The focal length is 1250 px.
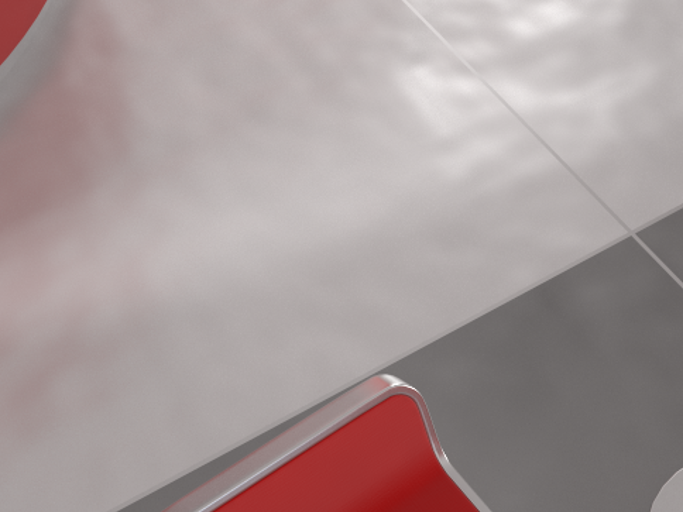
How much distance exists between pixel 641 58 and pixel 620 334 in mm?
834

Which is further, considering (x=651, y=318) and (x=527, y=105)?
(x=527, y=105)

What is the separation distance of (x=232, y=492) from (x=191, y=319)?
1191mm

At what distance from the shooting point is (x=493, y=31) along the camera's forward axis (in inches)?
123

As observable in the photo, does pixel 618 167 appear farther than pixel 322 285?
Yes

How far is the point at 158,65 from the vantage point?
3.05 metres

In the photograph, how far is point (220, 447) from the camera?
7.95 feet

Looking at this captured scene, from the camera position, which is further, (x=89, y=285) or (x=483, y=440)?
(x=89, y=285)

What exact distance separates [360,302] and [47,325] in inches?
25.4

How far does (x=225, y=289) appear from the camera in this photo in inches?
104

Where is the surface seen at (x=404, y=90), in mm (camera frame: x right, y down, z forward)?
(152, -399, 3003)

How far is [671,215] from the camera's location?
278 centimetres

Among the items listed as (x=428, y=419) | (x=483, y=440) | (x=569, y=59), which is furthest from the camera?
(x=569, y=59)

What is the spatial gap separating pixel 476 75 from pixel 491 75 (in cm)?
4

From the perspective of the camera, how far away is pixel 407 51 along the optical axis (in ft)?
10.1

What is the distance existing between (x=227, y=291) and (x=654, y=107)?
113cm

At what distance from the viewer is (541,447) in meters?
2.43

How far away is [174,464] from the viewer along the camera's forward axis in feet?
7.88

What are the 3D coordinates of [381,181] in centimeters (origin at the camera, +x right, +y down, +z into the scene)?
(9, -17, 283)

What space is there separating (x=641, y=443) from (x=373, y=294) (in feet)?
2.02

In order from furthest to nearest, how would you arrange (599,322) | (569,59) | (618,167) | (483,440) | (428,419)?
(569,59) > (618,167) > (599,322) > (483,440) > (428,419)

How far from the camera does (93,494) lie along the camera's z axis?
2363 millimetres

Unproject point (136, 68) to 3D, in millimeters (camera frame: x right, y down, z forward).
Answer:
(-503, -460, 3042)
